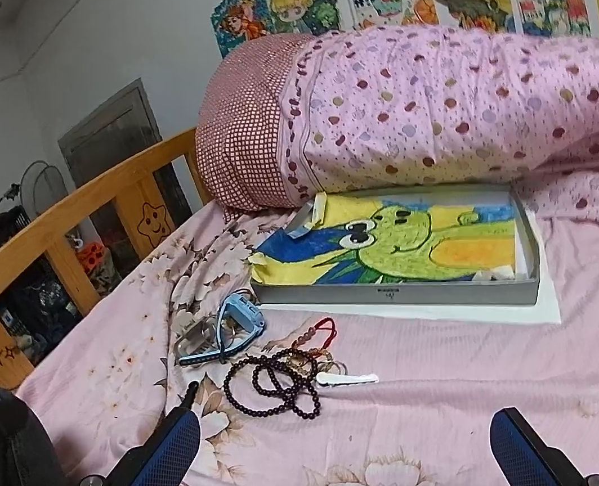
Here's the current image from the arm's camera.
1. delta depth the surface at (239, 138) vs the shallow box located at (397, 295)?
264mm.
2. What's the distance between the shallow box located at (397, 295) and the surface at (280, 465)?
210mm.
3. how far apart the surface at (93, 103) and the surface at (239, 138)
1510mm.
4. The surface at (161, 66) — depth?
1325mm.
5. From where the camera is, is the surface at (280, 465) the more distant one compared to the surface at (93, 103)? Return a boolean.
False
